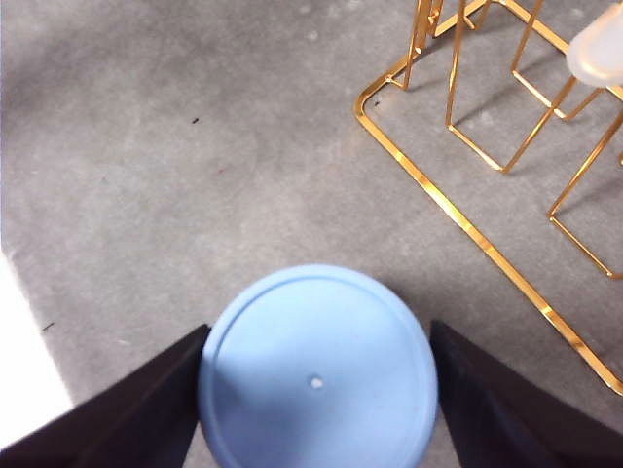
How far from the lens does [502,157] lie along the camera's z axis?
0.866 ft

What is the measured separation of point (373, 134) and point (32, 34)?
0.914 feet

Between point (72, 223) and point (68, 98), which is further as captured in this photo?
point (68, 98)

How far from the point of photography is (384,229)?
10.27 inches

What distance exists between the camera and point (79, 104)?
31.5 centimetres

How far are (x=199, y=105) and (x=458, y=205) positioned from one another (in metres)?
0.184

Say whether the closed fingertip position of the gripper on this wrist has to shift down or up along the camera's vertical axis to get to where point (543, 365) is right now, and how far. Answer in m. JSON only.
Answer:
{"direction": "down", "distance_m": 0.039}

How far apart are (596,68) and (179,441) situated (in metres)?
0.141

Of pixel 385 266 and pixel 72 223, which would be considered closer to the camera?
pixel 385 266

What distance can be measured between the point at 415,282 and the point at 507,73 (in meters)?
0.147

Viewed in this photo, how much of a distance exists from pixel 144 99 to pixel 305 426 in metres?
0.276

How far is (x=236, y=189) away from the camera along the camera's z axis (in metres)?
0.281

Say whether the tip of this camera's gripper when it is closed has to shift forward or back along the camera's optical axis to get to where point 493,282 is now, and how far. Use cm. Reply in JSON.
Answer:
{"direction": "forward", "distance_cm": 12.1}

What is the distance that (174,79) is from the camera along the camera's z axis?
1.017ft

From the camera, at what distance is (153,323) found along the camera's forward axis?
0.865 ft

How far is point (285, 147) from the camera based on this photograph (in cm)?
28.4

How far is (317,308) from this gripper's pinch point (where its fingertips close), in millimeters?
18

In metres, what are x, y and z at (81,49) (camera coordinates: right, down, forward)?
(-0.177, -0.137, 0.328)

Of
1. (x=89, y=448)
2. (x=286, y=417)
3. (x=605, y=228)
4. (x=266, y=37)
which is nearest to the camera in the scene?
(x=89, y=448)

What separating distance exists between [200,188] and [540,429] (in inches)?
9.76

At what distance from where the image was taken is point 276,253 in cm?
26.5

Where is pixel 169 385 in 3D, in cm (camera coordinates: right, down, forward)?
(-3.2, 3.3, 9.4)

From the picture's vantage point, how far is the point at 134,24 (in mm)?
328

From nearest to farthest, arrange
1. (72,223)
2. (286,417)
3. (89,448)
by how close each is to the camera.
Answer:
(89,448), (286,417), (72,223)

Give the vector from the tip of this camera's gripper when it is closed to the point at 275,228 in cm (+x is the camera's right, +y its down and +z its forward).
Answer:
(-2.8, -3.2, 14.7)

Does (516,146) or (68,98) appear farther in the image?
(68,98)

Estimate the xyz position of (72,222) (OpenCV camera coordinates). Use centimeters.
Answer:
(-16.2, -0.6, 28.9)
